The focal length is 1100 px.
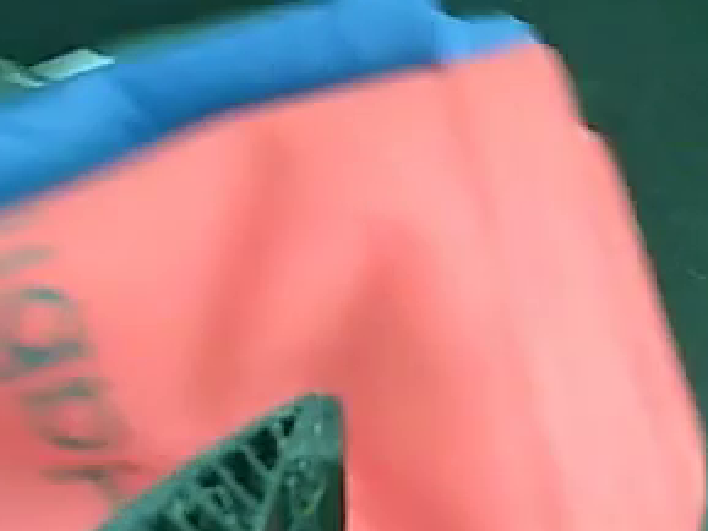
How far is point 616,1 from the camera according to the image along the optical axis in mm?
264

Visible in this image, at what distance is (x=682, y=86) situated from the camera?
26.0 cm

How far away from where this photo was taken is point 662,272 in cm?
25.1

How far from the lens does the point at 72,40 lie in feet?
0.849
